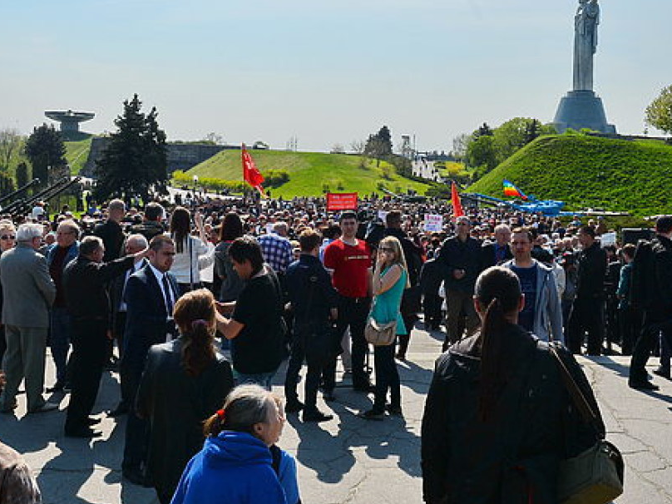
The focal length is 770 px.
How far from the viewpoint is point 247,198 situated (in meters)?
41.1

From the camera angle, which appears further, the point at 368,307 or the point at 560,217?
the point at 560,217

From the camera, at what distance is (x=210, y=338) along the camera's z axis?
419cm

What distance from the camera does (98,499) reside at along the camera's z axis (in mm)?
5797

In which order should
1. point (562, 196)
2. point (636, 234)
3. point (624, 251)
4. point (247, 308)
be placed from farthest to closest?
point (562, 196) > point (636, 234) > point (624, 251) > point (247, 308)

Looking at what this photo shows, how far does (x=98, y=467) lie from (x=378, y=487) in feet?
7.54

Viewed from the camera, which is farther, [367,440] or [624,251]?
[624,251]

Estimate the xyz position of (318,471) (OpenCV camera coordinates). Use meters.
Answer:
(-0.14, 1.80, 6.42)

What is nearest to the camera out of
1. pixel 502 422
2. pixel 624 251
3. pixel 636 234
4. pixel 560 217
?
pixel 502 422

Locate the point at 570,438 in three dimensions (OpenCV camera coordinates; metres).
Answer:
(0.98, 0.78, 3.28)

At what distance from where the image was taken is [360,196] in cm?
7698

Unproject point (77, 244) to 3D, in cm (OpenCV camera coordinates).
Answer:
(-291, -9, 870)

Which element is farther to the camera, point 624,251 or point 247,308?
point 624,251

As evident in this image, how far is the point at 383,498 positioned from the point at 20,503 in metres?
3.69

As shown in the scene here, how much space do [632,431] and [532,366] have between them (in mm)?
4998

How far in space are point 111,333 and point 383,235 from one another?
505cm

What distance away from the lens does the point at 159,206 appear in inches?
372

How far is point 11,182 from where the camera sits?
7839 centimetres

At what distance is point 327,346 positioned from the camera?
25.5 ft

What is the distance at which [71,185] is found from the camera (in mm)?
38637

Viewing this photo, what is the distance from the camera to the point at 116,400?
8.41 meters

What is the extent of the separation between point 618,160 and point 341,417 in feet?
216

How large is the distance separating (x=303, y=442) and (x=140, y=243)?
8.17ft
